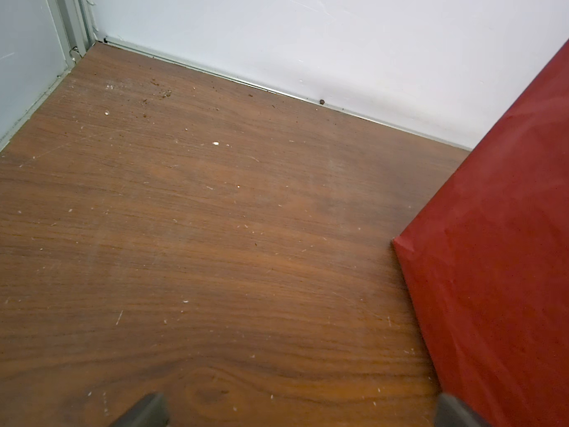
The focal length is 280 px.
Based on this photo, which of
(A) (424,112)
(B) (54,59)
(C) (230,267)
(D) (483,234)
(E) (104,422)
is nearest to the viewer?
(E) (104,422)

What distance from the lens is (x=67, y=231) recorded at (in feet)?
0.700

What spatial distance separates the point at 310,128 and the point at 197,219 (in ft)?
0.692

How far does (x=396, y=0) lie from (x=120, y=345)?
466 millimetres

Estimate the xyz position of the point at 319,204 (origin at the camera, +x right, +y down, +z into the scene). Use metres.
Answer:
(0.038, -0.008, 0.296)

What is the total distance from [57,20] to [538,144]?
1.598ft

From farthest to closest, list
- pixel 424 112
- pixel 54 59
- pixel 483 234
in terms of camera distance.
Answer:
pixel 424 112
pixel 54 59
pixel 483 234

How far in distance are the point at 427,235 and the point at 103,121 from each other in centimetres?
33.1

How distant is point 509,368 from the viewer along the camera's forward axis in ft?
0.500

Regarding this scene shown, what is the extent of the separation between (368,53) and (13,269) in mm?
456

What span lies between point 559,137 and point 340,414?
0.202 meters

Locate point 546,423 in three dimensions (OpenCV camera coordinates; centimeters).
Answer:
(13.5, 10.1, 13.1)

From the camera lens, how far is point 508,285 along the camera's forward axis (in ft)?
0.530

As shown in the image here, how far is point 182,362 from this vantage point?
175 millimetres

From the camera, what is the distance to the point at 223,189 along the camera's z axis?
277mm

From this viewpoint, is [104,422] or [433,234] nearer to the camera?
[104,422]

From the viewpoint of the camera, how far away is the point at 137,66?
372mm

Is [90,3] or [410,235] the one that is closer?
[410,235]

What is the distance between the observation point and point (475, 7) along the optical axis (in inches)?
15.00

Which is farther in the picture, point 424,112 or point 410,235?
point 424,112

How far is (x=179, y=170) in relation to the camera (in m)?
0.279

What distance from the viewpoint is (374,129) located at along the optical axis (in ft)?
1.409

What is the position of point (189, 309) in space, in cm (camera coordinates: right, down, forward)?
(-6.7, 6.4, 19.7)
